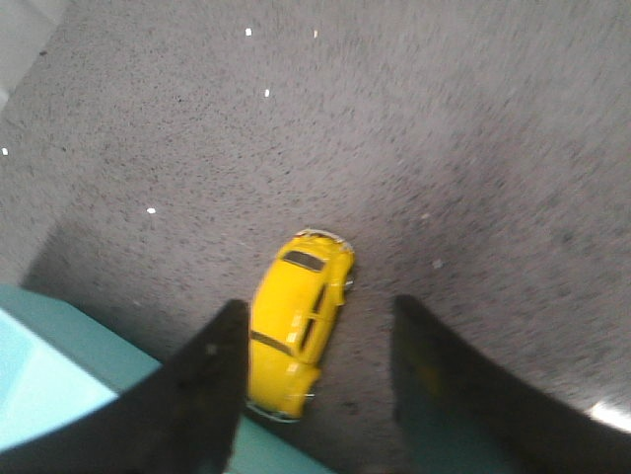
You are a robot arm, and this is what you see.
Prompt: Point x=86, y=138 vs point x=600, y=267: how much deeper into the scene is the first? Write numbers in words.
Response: sixteen centimetres

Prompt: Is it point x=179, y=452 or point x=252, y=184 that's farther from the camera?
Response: point x=252, y=184

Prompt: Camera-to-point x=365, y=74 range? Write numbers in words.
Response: thirty-five centimetres

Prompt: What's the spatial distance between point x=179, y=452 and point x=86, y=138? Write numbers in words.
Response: forty-one centimetres

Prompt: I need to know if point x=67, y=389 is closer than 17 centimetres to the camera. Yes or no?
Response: no

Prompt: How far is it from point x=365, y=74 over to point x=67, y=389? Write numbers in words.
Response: thirty centimetres

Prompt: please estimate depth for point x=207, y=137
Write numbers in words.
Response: thirty-eight centimetres

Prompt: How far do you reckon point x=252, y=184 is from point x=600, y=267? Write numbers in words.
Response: twenty-two centimetres

